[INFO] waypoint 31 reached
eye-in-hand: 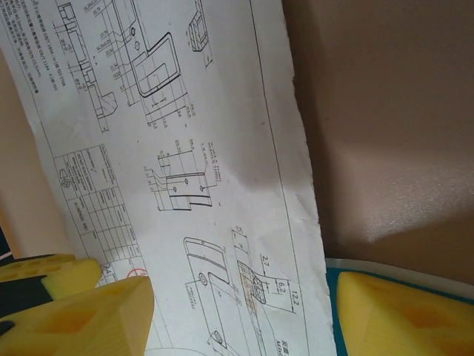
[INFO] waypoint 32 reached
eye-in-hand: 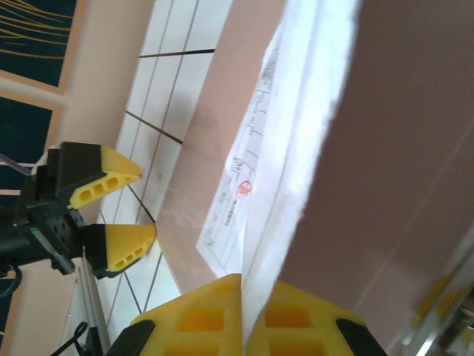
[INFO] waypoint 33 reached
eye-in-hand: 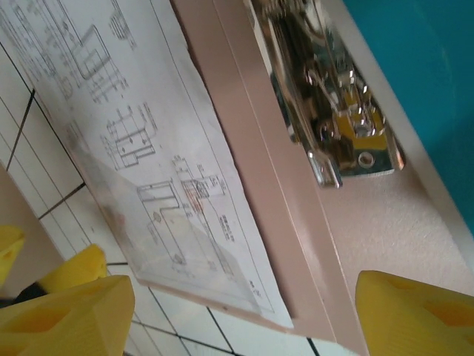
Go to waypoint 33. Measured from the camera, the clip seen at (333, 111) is 107 mm away.
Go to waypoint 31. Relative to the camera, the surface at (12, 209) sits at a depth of 537 mm.
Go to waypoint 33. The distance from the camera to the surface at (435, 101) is 88 mm.
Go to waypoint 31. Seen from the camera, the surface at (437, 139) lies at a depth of 70 mm.
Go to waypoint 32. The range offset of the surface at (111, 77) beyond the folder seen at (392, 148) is 416 mm.
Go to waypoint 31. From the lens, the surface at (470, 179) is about 68 mm away.
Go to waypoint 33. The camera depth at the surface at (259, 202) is 155 mm.
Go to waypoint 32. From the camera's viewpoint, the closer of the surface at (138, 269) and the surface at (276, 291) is the surface at (276, 291).
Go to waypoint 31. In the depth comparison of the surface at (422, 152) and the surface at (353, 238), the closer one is the surface at (422, 152).
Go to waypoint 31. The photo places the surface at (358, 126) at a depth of 84 mm.
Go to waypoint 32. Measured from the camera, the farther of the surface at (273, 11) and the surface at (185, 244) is the surface at (185, 244).
